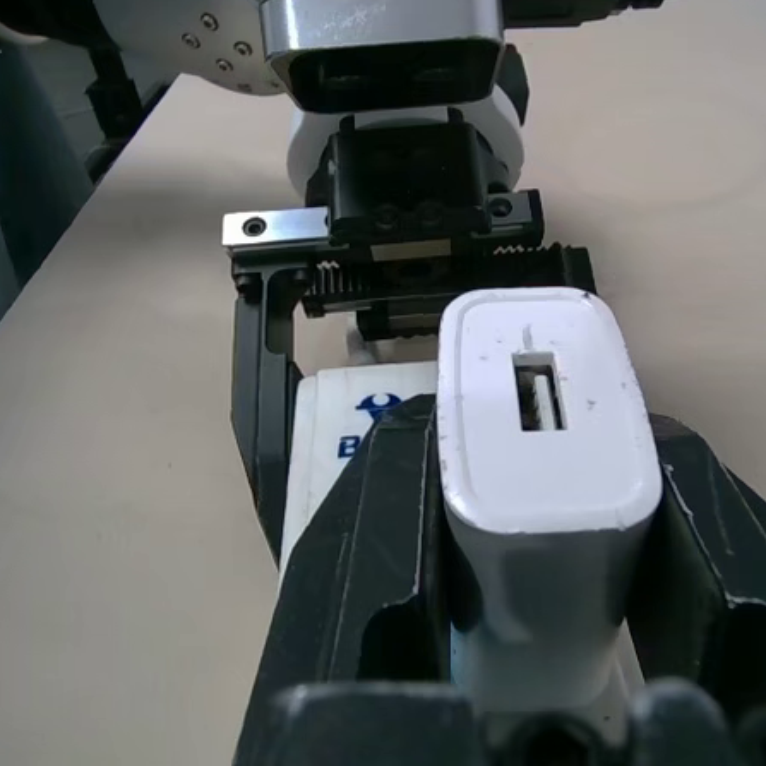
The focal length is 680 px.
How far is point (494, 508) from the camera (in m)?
0.066
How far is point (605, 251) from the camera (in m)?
0.250
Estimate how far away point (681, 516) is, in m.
0.067
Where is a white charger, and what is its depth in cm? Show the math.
Location: (540, 425)
Edge pixels: (446, 505), (660, 490)
Size in pixels = sqrt((660 - 446)^2 + (505 - 490)^2) = 215 px
Physical size ≈ 2.2 cm
Depth = focal length * physical size / size in pixels = 680 * 2.2 / 215 = 7.0 cm
